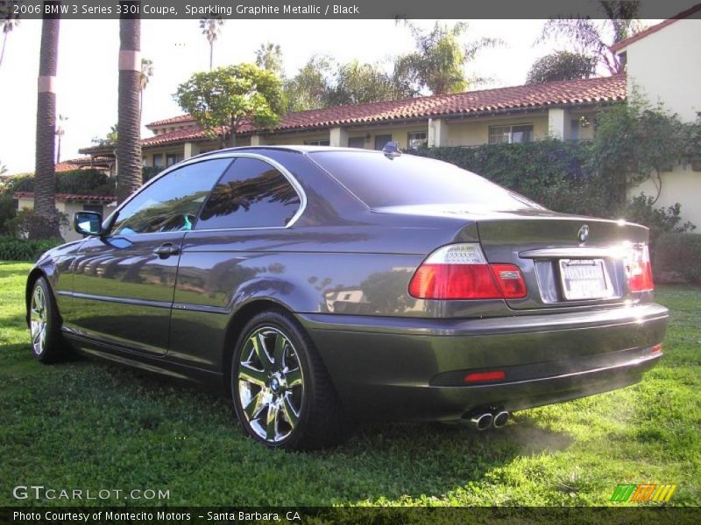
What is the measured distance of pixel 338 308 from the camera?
3.08 m

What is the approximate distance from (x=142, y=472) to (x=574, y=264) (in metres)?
2.18

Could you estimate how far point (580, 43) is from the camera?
102 ft

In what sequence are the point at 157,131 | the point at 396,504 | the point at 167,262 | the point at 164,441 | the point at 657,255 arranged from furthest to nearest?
1. the point at 157,131
2. the point at 657,255
3. the point at 167,262
4. the point at 164,441
5. the point at 396,504

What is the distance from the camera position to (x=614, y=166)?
53.2 feet

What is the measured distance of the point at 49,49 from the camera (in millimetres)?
18422

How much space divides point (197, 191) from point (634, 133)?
14.0m

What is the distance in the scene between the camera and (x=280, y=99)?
27188 millimetres

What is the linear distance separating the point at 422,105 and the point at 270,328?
2294 cm

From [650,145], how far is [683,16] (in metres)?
3.44

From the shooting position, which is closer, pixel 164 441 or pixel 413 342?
pixel 413 342

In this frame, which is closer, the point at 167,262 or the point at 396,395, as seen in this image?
the point at 396,395

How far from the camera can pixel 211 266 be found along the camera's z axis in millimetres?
3744

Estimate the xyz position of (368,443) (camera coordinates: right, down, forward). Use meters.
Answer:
(0.09, 0.91, 3.46)

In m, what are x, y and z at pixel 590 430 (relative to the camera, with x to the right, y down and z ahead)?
(1.28, 0.90, 3.67)

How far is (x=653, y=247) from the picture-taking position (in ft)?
48.1

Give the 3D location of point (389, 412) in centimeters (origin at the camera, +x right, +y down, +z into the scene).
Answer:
(17, 65, 299)

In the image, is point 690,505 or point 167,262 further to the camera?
point 167,262

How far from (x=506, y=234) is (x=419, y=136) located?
23271 millimetres

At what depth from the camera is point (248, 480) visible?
9.63ft

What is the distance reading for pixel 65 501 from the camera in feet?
8.95

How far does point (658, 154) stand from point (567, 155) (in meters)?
2.94

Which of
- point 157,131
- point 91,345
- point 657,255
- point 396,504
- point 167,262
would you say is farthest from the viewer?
point 157,131
